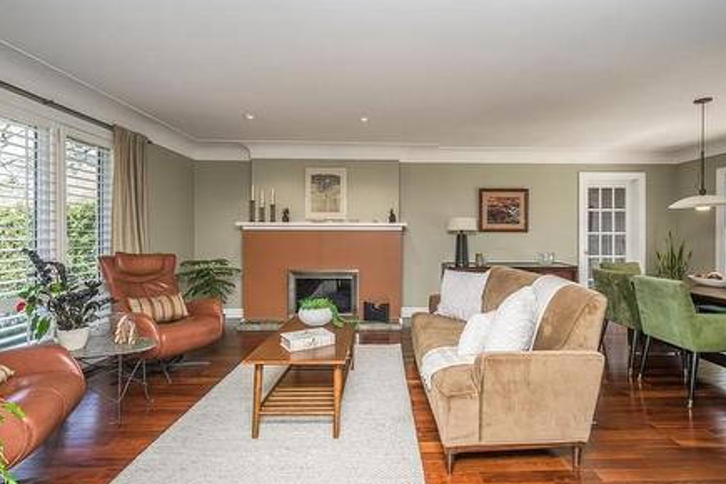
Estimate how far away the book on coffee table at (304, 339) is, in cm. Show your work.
Endpoints: (280, 344), (335, 335)
True size ~ 37.0 cm
Apparent size = sqrt((335 - 280)**2 + (344 - 335)**2) = 56 px
Focal length ~ 410 px
Depth = focal length * true size / apparent size = 410 * 37.0 / 56 = 270.9 cm
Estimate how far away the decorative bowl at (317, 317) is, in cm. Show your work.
Endpoints: (298, 318), (333, 317)
True size ~ 27.3 cm
Apparent size = sqrt((333 - 298)**2 + (318 - 317)**2) = 35 px
Depth = focal length * true size / apparent size = 410 * 27.3 / 35 = 319.8 cm
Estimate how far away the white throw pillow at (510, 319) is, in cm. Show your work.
Endpoints: (523, 287), (509, 352)
True size ~ 36.1 cm
Apparent size = sqrt((523 - 509)**2 + (352 - 287)**2) = 66 px
Depth = focal length * true size / apparent size = 410 * 36.1 / 66 = 224.3 cm
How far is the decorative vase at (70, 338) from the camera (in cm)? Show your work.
Endpoints: (56, 336), (89, 336)
True size ~ 22.1 cm
Apparent size = 89 - 56 = 33 px
Depth = focal length * true size / apparent size = 410 * 22.1 / 33 = 274.6 cm
